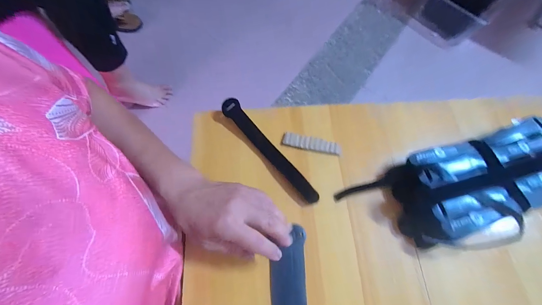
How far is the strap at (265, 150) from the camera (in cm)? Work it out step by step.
Opposite edges: (224, 100), (314, 203)
Physical span ≈ 19.7 cm
Apparent span = √((314 - 224)² + (203 - 100)²) = 137 px
Focal length ≈ 250 px
Depth = focal length × physical span / apparent span = 250 × 19.7 / 137 = 35.9 cm
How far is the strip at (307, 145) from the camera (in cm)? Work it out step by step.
Opposite edges: (282, 138), (341, 149)
Physical span ≈ 8.9 cm
Apparent span = √((341 - 282)² + (149 - 138)²) = 60 px
Depth = focal length × physical span / apparent span = 250 × 8.9 / 60 = 37.1 cm
